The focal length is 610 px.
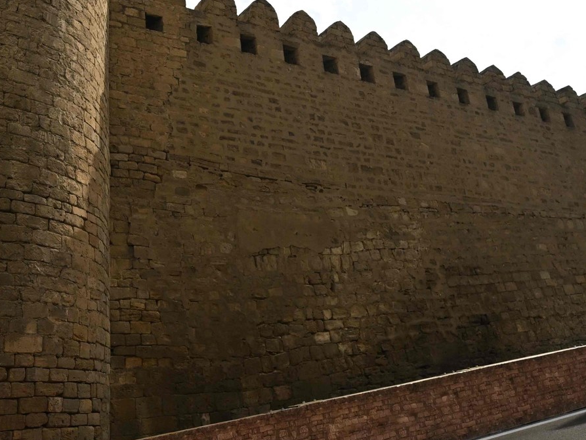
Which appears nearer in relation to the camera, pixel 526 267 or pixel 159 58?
pixel 159 58

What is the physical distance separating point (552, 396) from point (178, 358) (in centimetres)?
521

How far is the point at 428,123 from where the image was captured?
13899mm

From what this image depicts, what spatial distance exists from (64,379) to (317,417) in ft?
8.88

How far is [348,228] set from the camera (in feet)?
37.2

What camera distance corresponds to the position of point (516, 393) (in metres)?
8.27

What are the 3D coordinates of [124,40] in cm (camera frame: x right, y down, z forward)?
(-292, -310, 1031)

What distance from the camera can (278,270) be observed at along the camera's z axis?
10.2 meters

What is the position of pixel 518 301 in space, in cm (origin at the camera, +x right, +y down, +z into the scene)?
(472, 171, 1305)

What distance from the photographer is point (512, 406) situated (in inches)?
323

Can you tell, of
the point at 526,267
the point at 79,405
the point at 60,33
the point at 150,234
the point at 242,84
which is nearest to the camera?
the point at 79,405

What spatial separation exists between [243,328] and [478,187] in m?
7.13

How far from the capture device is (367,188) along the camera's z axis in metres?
12.1

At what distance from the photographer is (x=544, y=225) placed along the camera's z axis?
47.9 ft

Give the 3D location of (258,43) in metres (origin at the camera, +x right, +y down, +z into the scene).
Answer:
(-0.71, -3.51, 11.96)

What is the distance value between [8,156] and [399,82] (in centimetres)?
957

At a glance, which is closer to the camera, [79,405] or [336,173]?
[79,405]

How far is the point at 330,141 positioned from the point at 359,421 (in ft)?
20.7

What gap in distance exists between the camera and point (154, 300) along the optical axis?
882cm

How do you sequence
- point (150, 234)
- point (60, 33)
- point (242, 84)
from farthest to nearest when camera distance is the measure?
point (242, 84)
point (150, 234)
point (60, 33)

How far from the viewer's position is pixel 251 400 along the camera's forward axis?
902 cm

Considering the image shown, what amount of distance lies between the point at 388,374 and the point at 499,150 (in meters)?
7.02

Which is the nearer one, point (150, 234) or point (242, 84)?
point (150, 234)
